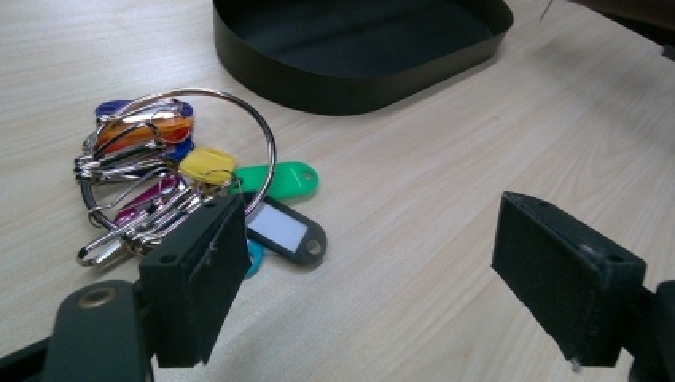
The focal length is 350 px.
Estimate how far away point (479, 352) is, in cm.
15.1
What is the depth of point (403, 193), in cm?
19.8
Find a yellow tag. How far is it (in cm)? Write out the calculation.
Position in the image: (207, 164)
Edge pixels: (184, 160), (232, 171)
Apparent size = sqrt((232 - 184)^2 + (171 - 160)^2) = 49 px
True size ≈ 2.3 cm
Depth = focal length * true size / apparent size = 350 * 2.3 / 49 = 16.4 cm
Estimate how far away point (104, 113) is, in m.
0.18
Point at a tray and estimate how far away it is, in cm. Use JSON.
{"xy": [333, 58], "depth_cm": 26.5}
